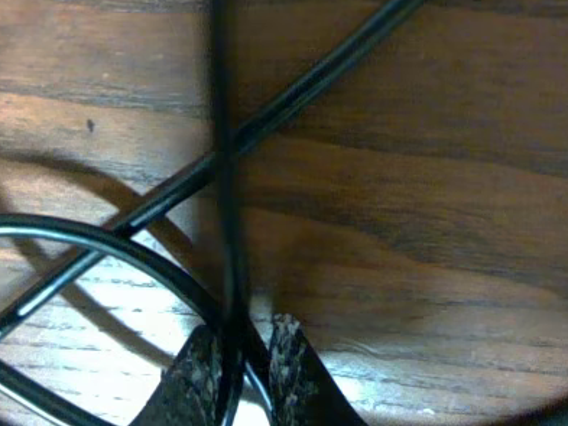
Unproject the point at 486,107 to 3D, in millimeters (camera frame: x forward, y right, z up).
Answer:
(85, 35, 18)

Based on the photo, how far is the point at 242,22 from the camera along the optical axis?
83 mm

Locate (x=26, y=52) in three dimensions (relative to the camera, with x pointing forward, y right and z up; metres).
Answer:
(0.086, -0.050, 0.031)

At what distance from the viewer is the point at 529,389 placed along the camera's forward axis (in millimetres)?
99

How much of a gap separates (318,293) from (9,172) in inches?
2.71

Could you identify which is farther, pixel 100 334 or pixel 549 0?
pixel 100 334

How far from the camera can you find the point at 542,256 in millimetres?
91

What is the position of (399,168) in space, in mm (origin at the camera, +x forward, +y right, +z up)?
(89, 21, 8)

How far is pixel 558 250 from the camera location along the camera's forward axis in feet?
0.299

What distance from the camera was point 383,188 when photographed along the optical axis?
90 millimetres

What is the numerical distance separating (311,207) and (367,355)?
3.3 cm

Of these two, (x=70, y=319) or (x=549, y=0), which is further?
(x=70, y=319)

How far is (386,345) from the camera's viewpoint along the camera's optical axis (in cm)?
9.8

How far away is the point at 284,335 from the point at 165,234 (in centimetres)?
3.1

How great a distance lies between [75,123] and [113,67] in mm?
14

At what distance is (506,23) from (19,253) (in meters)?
0.104

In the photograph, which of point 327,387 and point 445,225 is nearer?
point 327,387

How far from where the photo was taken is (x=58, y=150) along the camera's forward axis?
91 millimetres

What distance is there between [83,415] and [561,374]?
0.098 m

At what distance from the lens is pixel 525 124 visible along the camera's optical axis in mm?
86

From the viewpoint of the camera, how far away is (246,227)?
0.093 meters
